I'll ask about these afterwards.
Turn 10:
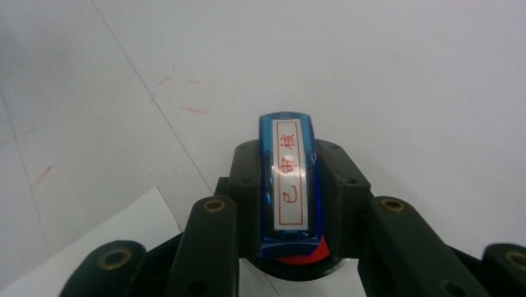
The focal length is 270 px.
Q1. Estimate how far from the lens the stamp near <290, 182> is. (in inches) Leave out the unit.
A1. 3.3

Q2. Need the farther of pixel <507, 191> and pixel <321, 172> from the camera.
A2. pixel <507, 191>

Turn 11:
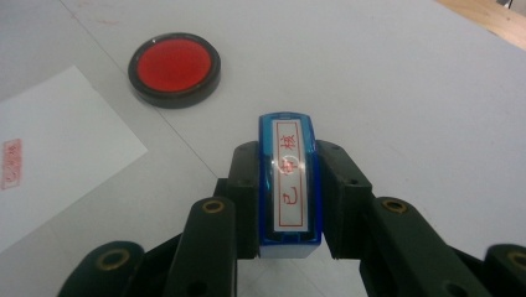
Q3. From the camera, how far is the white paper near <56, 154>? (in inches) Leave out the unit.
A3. 7.0

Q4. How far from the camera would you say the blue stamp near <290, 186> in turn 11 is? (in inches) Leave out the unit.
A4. 3.3

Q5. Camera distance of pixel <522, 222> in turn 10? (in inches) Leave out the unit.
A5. 5.3

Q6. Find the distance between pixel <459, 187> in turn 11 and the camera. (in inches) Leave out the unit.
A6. 7.2

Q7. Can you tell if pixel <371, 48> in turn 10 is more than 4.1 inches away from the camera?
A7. yes

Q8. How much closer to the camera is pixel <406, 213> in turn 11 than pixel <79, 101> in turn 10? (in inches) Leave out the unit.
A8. 4.9

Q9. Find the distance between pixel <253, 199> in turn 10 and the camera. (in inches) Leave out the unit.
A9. 2.9

